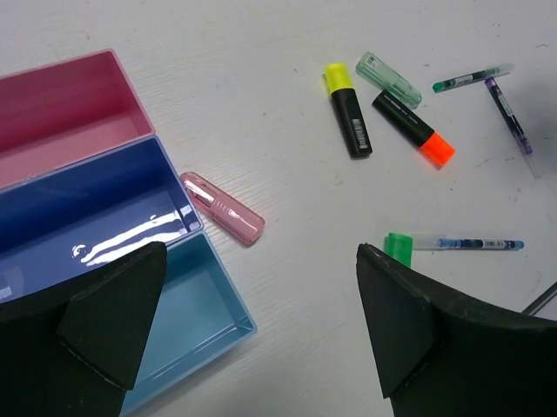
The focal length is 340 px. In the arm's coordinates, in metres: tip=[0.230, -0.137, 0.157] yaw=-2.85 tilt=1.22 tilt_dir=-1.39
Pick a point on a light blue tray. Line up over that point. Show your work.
Light blue tray: at (204, 304)
Going straight down, the gripper lands at: (228, 277)
Error right in the image ≈ -0.010 m
Error up in the image ≈ -0.015 m
Image right, in the arm's axes = (cos(yaw), sin(yaw)) = (cos(-2.85), sin(-2.85)) = (-0.958, -0.287)
Image up, in the arm's axes = (-sin(yaw), cos(yaw)) = (0.287, -0.958)
Move = error right × image right + error up × image up = -0.010 × (-0.958, -0.287) + (-0.015) × (0.287, -0.958) = (0.005, 0.017) m
New position = tip + move = (0.230, -0.137) + (0.005, 0.017) = (0.235, -0.120) m
Distance to move = √(0.005² + 0.017²) = 0.018 m
Already lined up (within 0.02 m)? 0.018 < 0.02, so yes
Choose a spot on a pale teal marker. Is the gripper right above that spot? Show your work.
Pale teal marker: at (388, 79)
Going straight down, the gripper lands at: (228, 277)
Error right in the image ≈ 0.178 m
Error up in the image ≈ 0.235 m
Image right, in the arm's axes = (cos(yaw), sin(yaw)) = (cos(-2.85), sin(-2.85)) = (-0.958, -0.287)
Image up, in the arm's axes = (-sin(yaw), cos(yaw)) = (0.287, -0.958)
Move = error right × image right + error up × image up = 0.178 × (-0.958, -0.287) + 0.235 × (0.287, -0.958) = (-0.103, -0.276) m
New position = tip + move = (0.230, -0.137) + (-0.103, -0.276) = (0.127, -0.413) m
Distance to move = √((-0.103)² + (-0.276)²) = 0.295 m
Lined up (within 0.02 m)? 0.295 ≥ 0.02, so no
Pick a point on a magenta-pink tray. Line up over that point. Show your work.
Magenta-pink tray: at (70, 104)
Going straight down, the gripper lands at: (228, 277)
Error right in the image ≈ -0.128 m
Error up in the image ≈ 0.134 m
Image right, in the arm's axes = (cos(yaw), sin(yaw)) = (cos(-2.85), sin(-2.85)) = (-0.958, -0.287)
Image up, in the arm's axes = (-sin(yaw), cos(yaw)) = (0.287, -0.958)
Move = error right × image right + error up × image up = -0.128 × (-0.958, -0.287) + 0.134 × (0.287, -0.958) = (0.161, -0.092) m
New position = tip + move = (0.230, -0.137) + (0.161, -0.092) = (0.391, -0.229) m
Distance to move = √(0.161² + (-0.092)²) = 0.185 m
Already lined up (within 0.02 m)? 0.185 ≥ 0.02, so no
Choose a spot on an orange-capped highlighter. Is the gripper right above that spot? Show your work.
Orange-capped highlighter: at (413, 128)
Going straight down, the gripper lands at: (228, 277)
Error right in the image ≈ 0.202 m
Error up in the image ≈ 0.174 m
Image right, in the arm's axes = (cos(yaw), sin(yaw)) = (cos(-2.85), sin(-2.85)) = (-0.958, -0.287)
Image up, in the arm's axes = (-sin(yaw), cos(yaw)) = (0.287, -0.958)
Move = error right × image right + error up × image up = 0.202 × (-0.958, -0.287) + 0.174 × (0.287, -0.958) = (-0.144, -0.225) m
New position = tip + move = (0.230, -0.137) + (-0.144, -0.225) = (0.086, -0.362) m
Distance to move = √((-0.144)² + (-0.225)²) = 0.267 m
Lined up (within 0.02 m)? 0.267 ≥ 0.02, so no
